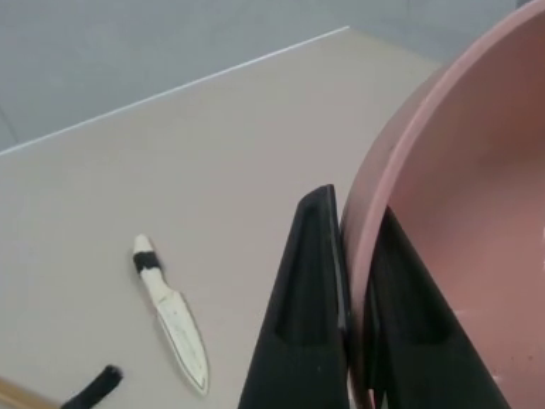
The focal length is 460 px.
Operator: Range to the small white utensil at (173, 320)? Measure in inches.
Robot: 16.4 inches
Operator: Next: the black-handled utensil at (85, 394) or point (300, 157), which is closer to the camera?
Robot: The black-handled utensil at (85, 394)
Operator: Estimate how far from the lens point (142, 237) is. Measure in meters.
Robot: 0.508 meters
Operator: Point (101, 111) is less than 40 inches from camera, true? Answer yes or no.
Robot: Yes
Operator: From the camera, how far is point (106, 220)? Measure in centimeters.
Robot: 55.8 centimeters
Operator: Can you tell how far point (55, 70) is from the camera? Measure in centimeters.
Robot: 67.4 centimeters
